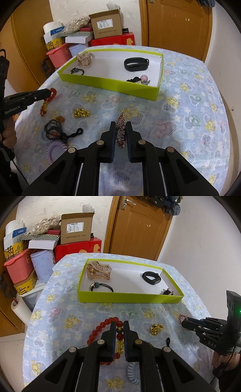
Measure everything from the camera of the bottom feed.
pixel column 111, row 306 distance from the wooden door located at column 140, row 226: 1.057 meters
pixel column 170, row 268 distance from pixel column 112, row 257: 0.323 meters
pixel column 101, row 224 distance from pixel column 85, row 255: 0.618 meters
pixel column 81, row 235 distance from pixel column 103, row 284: 0.610 meters
